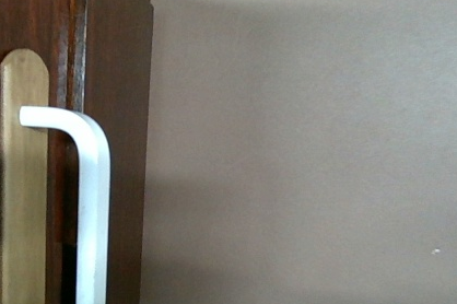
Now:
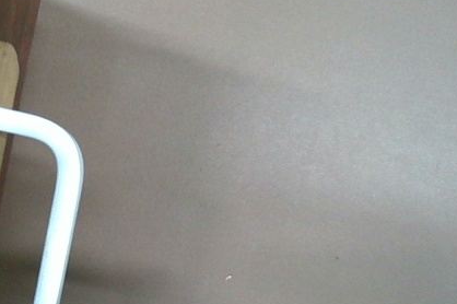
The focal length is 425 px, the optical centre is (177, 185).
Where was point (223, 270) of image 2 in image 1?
[429, 244]
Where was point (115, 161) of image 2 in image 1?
[294, 145]
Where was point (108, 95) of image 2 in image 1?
[278, 81]
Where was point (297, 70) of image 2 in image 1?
out of view
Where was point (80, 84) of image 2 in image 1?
[248, 75]
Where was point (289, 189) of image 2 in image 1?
out of view
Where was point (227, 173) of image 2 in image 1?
[420, 138]
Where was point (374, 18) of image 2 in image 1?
out of view
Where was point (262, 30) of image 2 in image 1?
out of view
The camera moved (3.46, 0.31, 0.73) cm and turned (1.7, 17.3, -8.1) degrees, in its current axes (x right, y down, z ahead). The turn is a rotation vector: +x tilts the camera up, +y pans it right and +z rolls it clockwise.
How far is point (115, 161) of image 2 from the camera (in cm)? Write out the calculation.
In image 1: (294, 145)
Lens distortion: small
Without the rotation = (294, 145) rotated by (-1.7, -17.3, 8.1) degrees = (167, 166)
Disparity in x = 167 - 115 = 52 px
Pixels from centre = 167 - 177 = -10 px
Depth = (focal length · move right - pixels from centre · move ahead) / disparity = (425 · 3.46 - (-10) · 0.73) / 52 = (1470.5 - (-7.3)) / 52 = 1477.8 / 52 = 28.4 cm
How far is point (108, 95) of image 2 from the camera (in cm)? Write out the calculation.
In image 1: (278, 81)
Lens distortion: small
Without the rotation = (278, 81) rotated by (-1.7, -17.3, 8.1) degrees = (160, 103)
Disparity in x = 160 - 108 = 52 px
Pixels from centre = 160 - 177 = -17 px
Depth = (focal length · move right - pixels from centre · move ahead) / disparity = (425 · 3.46 - (-17) · 0.73) / 52 = (1470.5 - (-12.41)) / 52 = 1482.91 / 52 = 28.5 cm
